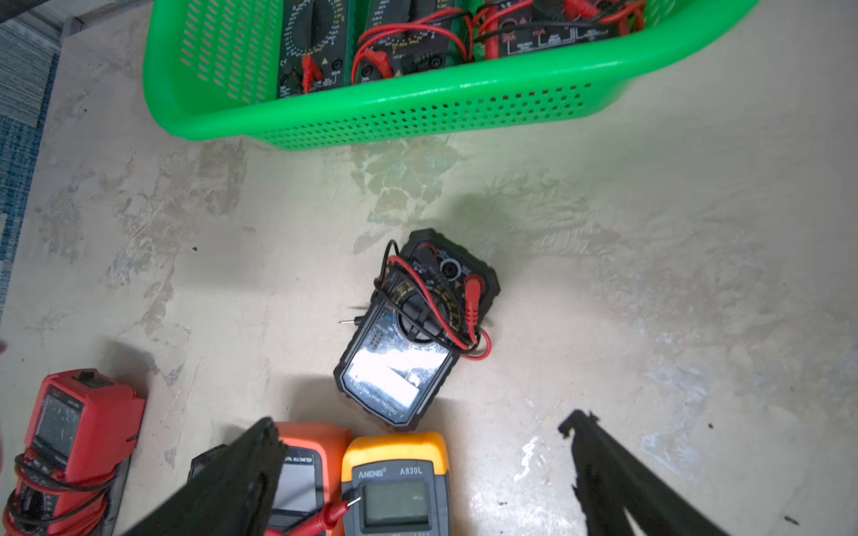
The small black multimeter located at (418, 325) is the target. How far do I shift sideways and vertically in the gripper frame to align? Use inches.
left: 0.2, down: 1.0
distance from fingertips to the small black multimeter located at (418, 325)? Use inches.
3.6
